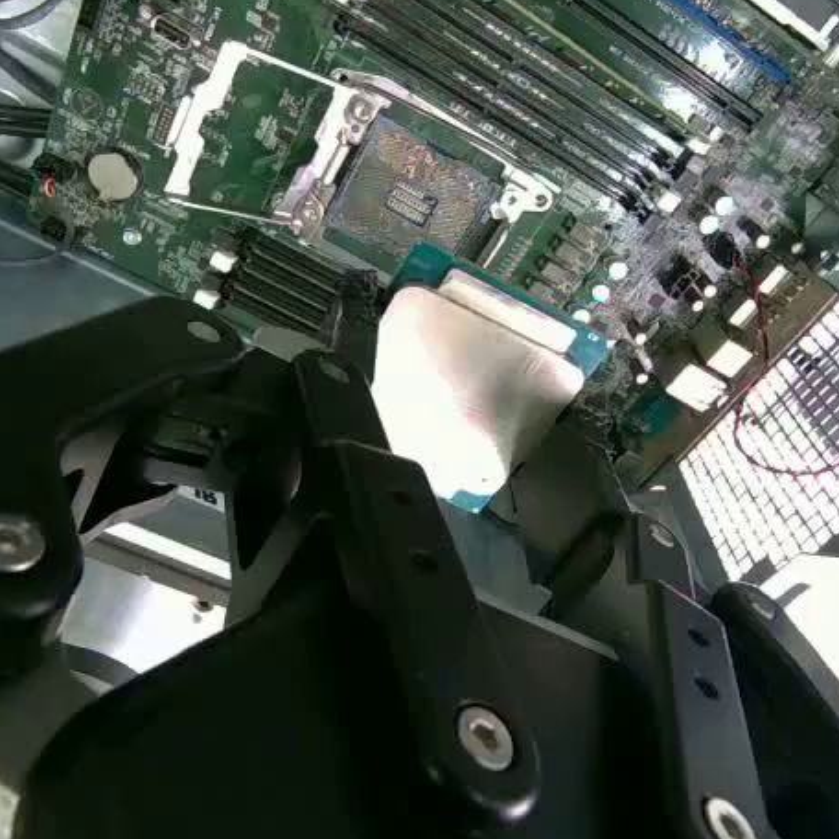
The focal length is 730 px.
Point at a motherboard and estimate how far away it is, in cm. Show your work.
Location: (615, 148)
Edges: (35, 219), (804, 219)
Size in the image = 804 - 35 = 769 px
Real size ≈ 33.1 cm
Distance = focal length * real size / size in the image = 730 * 33.1 / 769 = 31.4 cm
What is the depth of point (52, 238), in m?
0.316
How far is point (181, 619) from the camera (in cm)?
41.1
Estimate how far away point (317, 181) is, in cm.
29.8
